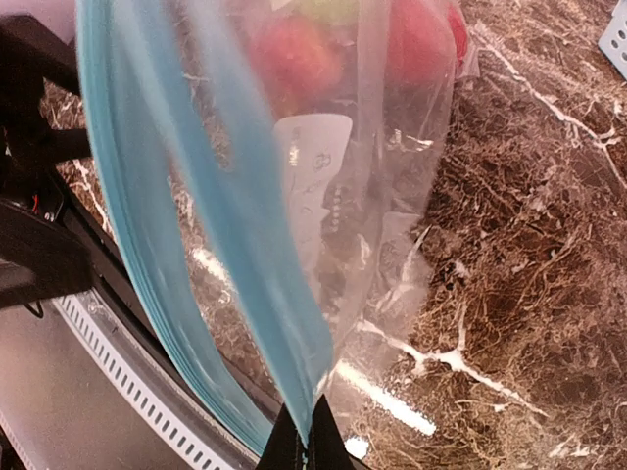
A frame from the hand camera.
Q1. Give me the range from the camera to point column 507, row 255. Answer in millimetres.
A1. 215

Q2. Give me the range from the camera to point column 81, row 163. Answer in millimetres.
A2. 344

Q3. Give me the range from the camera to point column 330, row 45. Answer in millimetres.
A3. 242

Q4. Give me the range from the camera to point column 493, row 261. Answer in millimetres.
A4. 217

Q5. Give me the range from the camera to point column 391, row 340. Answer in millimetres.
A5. 232

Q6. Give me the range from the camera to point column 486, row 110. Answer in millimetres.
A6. 228

